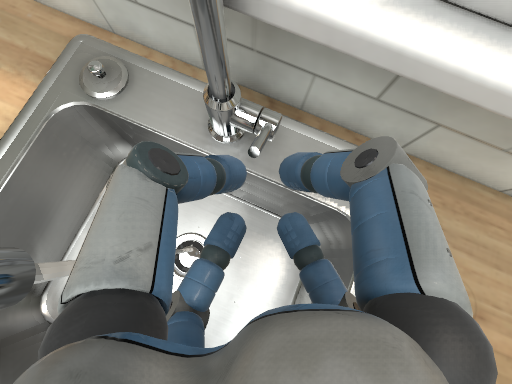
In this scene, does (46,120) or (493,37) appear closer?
(493,37)

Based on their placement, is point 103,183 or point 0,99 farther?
point 103,183

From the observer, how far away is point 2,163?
0.321 m

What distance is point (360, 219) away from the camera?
0.223 ft

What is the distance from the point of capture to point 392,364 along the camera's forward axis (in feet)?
0.090

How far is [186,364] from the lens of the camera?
40 millimetres

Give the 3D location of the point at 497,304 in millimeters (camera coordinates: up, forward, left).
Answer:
(-143, 309, -307)

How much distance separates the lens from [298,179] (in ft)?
0.406

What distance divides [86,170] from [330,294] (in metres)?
0.466

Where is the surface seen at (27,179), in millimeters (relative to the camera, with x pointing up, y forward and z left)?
(18, 343, 322)

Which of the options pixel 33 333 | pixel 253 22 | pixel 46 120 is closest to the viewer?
pixel 253 22

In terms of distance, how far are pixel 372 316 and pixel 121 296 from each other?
0.046 meters

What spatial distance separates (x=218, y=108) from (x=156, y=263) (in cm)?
23.2

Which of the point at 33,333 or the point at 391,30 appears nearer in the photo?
the point at 391,30

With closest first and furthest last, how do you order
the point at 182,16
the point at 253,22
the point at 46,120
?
1. the point at 253,22
2. the point at 182,16
3. the point at 46,120

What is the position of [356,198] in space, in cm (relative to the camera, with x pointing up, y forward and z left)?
(-0.2, 7.5, -3.1)

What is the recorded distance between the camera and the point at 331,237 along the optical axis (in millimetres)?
401

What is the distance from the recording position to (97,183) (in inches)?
18.52

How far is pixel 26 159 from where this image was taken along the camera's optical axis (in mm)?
331

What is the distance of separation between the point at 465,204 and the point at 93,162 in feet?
1.956

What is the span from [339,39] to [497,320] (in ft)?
1.270

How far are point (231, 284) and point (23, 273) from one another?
39.4 centimetres

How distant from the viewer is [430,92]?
0.237m
